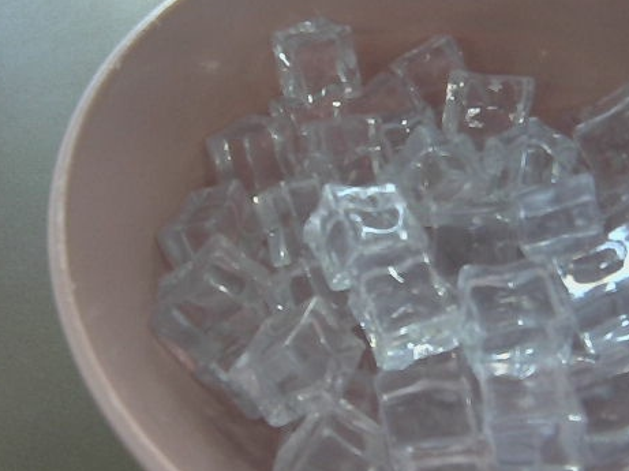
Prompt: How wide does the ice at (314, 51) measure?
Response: Approx. 2.7 centimetres

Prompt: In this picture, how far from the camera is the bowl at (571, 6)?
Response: Approx. 21.8 centimetres

